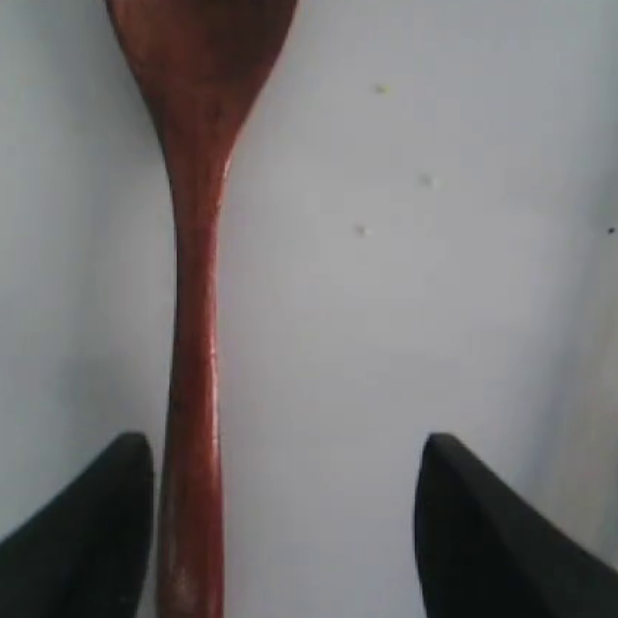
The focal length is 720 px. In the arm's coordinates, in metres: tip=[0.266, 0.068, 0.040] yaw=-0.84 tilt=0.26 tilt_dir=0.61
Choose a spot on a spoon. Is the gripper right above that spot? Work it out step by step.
Spoon: at (196, 348)
Where the gripper would land: (281, 415)
Error right in the picture ≈ -0.019 m
Error up in the picture ≈ 0.018 m
Picture right, in the arm's axes = (cos(yaw), sin(yaw)) = (cos(-0.84), sin(-0.84)) = (0.667, -0.745)
Picture up, in the arm's axes = (-sin(yaw), cos(yaw)) = (0.745, 0.667)
Move = error right × picture right + error up × picture up = -0.019 × (0.667, -0.745) + 0.018 × (0.745, 0.667) = (0.001, 0.026) m
Goal = tip + move = (0.266, 0.068) + (0.001, 0.026) = (0.267, 0.094) m
Length of the move = √(0.001² + 0.026²) = 0.026 m
Lined up (within 0.02 m)? 0.026 ≥ 0.02, so no
